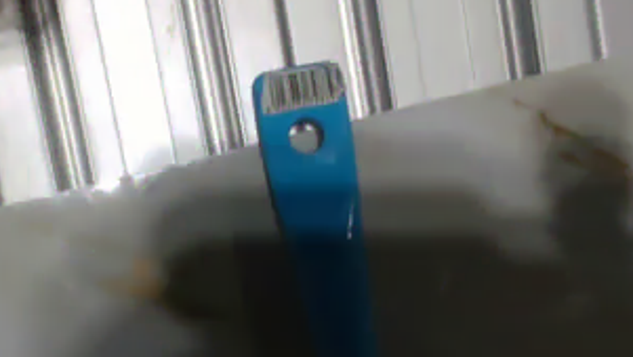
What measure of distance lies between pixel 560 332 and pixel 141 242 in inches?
5.92

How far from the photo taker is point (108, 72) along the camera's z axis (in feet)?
1.01

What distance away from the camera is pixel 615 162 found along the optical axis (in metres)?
0.34

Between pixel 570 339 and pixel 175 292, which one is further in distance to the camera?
pixel 570 339

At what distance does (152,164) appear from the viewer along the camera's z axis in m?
0.32

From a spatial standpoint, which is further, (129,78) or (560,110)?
(560,110)

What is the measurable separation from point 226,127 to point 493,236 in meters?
0.10

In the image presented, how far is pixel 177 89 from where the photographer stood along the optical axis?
31.4 centimetres

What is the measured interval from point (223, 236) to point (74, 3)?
91 millimetres

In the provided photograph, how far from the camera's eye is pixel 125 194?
315 mm

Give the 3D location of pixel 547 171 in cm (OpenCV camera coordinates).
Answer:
(7.8, -0.2, 33.6)

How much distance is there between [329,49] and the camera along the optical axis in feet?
1.05

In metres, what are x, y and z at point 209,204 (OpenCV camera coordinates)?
(-0.036, 0.009, 0.320)

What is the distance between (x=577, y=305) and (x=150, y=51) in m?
0.17

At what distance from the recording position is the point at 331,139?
29.9 cm

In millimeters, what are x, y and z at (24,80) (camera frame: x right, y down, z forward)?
(-95, -32, 304)

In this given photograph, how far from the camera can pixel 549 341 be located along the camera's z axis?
344mm

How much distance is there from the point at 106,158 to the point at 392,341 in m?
0.12

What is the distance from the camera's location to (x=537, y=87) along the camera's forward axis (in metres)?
0.33

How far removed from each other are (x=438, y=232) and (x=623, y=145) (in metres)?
0.07

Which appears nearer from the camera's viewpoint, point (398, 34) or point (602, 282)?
point (398, 34)
